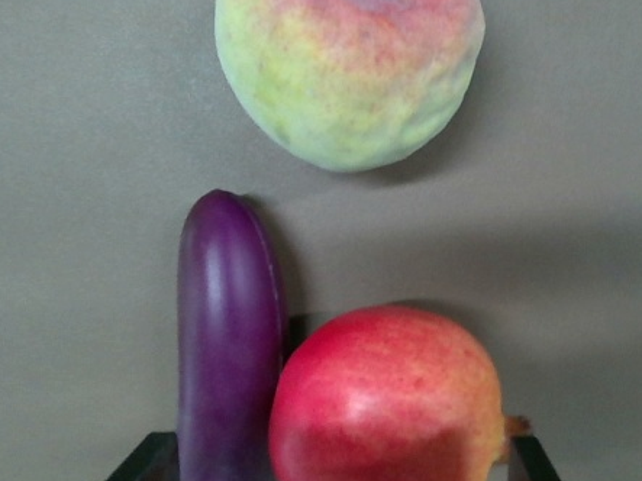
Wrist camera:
<question>Reading the objects left to right like words in a sentence, does the purple eggplant at (x=232, y=306) come before or after the round red pomegranate at (x=387, y=422)?</question>
<answer>Before.</answer>
<question>Moving the center of a region of interest from the round red pomegranate at (x=387, y=422) over to the purple eggplant at (x=232, y=306), is the horizontal move to the left or right?</question>
<answer>Left.</answer>
